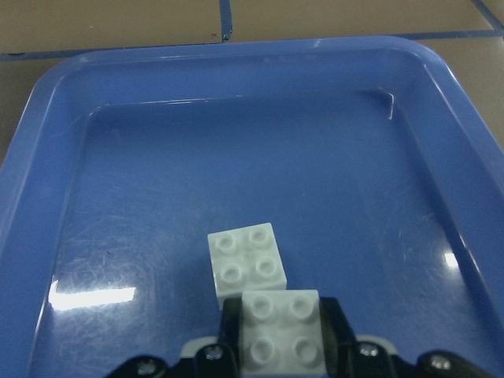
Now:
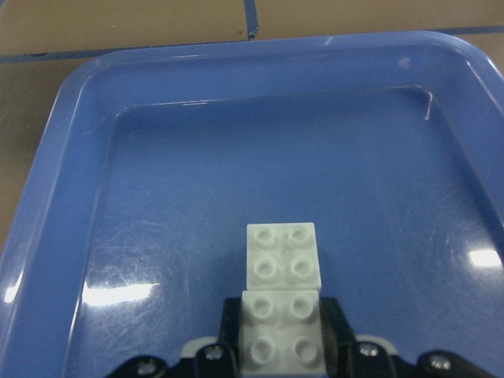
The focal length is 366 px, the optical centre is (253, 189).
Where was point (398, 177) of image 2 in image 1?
[358, 174]
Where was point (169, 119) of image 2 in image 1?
[142, 118]
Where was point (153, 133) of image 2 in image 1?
[126, 131]
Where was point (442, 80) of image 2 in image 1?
[402, 83]
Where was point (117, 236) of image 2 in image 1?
[87, 230]
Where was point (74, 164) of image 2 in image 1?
[45, 160]
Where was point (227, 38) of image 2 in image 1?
[202, 40]
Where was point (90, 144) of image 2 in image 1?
[62, 142]
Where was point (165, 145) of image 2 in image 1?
[137, 143]
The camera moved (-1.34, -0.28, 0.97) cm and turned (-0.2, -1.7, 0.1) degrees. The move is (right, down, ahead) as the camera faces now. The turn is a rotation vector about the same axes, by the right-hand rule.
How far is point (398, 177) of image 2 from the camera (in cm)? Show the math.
Match in image 1: (358, 174)
Lens distortion: small
With the camera's turn undone = (358, 174) rotated by (0.2, 1.7, -0.1) degrees = (370, 172)
Parallax in x = 370 - 398 = -28 px
Pixels from centre = 370 - 253 = 117 px
Depth = (focal length * move right - pixels from centre * move ahead) / parallax = (366 * (-1.34) - 117 * 0.97) / (-28) = (-490.44 - 113.49) / (-28) = -603.93 / (-28) = 21.6 cm
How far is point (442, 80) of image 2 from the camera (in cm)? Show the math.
Match in image 1: (402, 83)
Lens distortion: small
With the camera's turn undone = (402, 83) rotated by (0.2, 1.7, -0.1) degrees = (415, 80)
Parallax in x = 415 - 442 = -27 px
Pixels from centre = 415 - 253 = 162 px
Depth = (focal length * move right - pixels from centre * move ahead) / parallax = (366 * (-1.34) - 162 * 0.97) / (-27) = (-490.44 - 157.14) / (-27) = -647.58 / (-27) = 24.0 cm
